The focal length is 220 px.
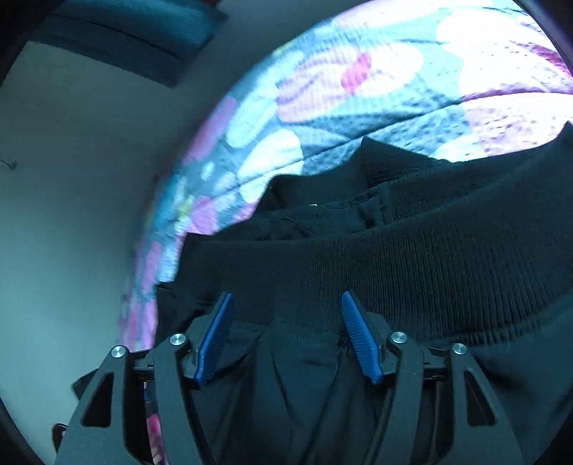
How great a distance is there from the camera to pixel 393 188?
0.357 ft

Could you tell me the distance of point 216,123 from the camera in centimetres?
36.6

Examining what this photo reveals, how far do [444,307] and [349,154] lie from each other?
0.11m

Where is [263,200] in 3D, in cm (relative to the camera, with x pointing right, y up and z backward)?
(-2.2, 3.4, -18.2)

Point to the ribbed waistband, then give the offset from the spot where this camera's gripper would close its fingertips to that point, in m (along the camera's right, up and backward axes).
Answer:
(411, 264), offset (0.056, 0.025, 0.038)

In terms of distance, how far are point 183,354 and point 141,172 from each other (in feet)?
3.48

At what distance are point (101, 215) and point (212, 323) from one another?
101.4cm

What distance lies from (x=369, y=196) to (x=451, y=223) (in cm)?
5.2

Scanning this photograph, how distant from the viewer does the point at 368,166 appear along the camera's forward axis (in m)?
0.12

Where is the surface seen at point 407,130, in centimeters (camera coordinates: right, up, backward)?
(7.1, 6.6, -10.6)

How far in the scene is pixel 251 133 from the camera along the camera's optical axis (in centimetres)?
23.9

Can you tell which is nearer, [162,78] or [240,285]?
[240,285]

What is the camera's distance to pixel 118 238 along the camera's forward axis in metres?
0.76

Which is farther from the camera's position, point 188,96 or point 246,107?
point 188,96

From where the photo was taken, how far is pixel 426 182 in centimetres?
9.5

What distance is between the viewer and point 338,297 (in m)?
0.12

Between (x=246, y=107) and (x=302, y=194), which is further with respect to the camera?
(x=246, y=107)

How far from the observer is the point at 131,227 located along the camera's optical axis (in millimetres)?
806
